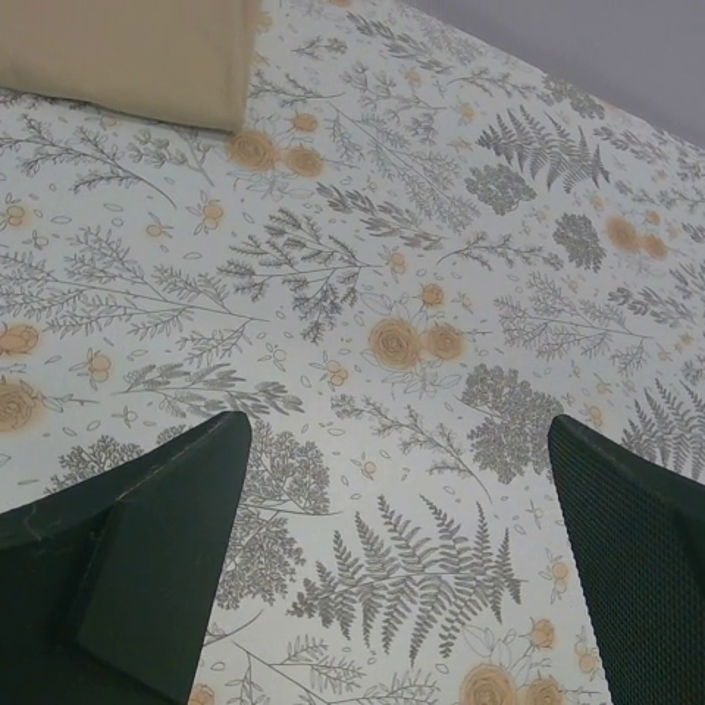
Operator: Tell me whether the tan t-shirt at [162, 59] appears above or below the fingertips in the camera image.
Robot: above
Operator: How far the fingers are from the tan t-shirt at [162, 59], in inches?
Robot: 15.0
